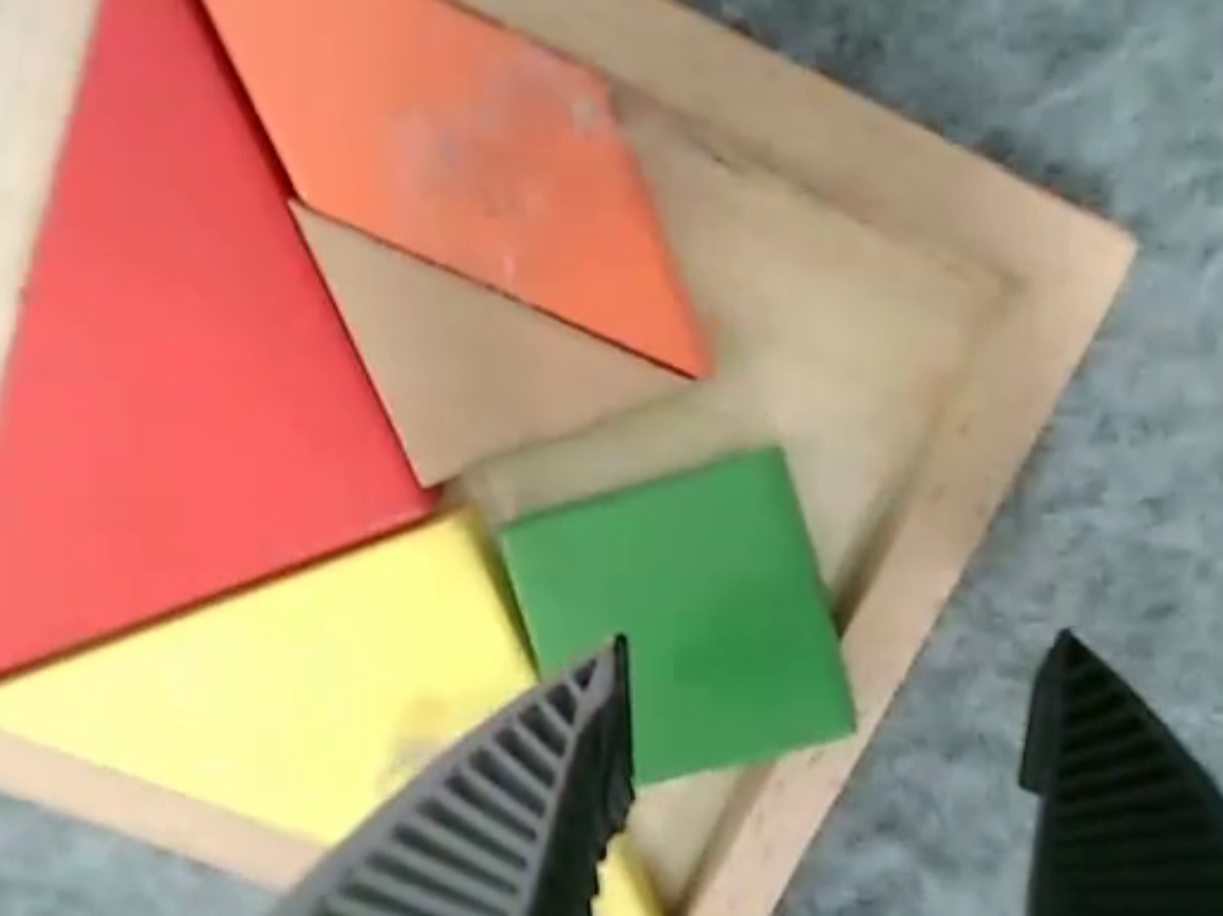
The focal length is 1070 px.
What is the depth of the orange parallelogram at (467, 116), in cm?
11.1
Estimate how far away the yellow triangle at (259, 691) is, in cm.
14.2
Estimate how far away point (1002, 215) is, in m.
0.121
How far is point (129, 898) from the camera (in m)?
0.155
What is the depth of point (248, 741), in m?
0.136
